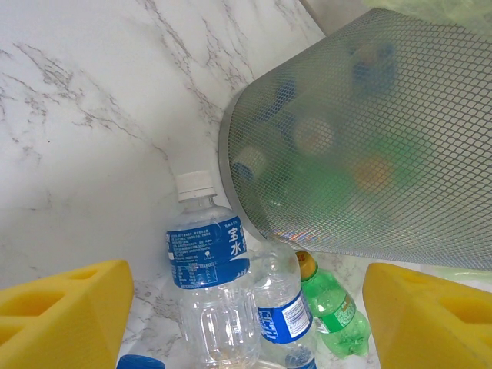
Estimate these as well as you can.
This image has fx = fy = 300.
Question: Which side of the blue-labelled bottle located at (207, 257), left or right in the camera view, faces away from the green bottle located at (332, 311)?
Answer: left

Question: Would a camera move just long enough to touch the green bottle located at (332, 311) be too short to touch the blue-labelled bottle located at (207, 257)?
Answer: no

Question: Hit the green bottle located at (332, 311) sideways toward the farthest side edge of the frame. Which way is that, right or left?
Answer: left

